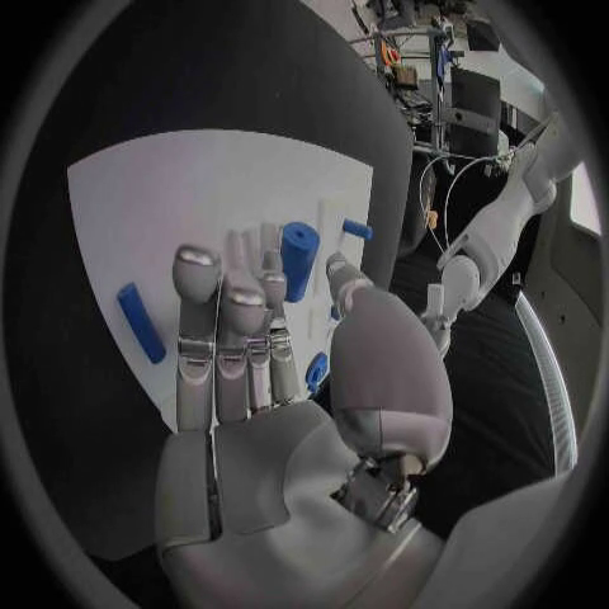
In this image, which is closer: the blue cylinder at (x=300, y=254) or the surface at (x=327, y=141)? the blue cylinder at (x=300, y=254)
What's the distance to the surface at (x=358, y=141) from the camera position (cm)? around 21.2 centimetres
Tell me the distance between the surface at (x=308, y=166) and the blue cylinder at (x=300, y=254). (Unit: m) around 0.087 metres
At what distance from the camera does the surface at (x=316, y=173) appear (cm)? around 17.2 centimetres
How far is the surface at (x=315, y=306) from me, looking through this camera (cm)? around 26.0 centimetres
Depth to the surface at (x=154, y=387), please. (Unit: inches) around 4.6 inches
